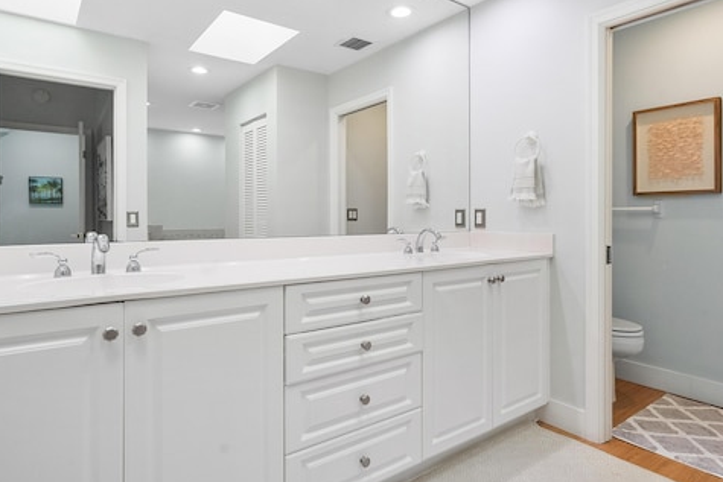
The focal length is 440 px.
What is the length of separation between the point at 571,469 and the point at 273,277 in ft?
5.14

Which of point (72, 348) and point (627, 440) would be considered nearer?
point (72, 348)

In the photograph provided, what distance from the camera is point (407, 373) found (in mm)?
1672

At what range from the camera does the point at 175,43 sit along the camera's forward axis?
5.66 ft

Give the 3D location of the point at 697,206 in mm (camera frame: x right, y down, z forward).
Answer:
(1978, -211, 2591)

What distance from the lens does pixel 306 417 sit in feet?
4.66

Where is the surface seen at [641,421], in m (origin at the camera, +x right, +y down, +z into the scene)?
(1.46, 0.94, 2.36)

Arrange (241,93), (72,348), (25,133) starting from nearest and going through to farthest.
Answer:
1. (72,348)
2. (25,133)
3. (241,93)

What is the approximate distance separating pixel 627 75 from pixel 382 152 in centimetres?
176

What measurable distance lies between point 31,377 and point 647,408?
2877mm

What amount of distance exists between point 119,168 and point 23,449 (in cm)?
101

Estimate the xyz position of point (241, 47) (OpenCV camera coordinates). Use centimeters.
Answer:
(-53, -86, 190)

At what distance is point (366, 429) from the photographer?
1562 mm

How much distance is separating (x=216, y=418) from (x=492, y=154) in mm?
2001

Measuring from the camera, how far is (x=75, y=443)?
104cm

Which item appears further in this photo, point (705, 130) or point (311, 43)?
point (705, 130)

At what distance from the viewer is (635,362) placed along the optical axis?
289 cm

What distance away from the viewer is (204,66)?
180cm

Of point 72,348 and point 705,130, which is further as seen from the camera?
point 705,130

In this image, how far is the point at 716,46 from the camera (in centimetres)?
247

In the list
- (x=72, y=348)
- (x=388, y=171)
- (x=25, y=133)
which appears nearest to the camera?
(x=72, y=348)

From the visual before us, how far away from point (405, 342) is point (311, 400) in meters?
0.42

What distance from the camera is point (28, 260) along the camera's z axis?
146 cm
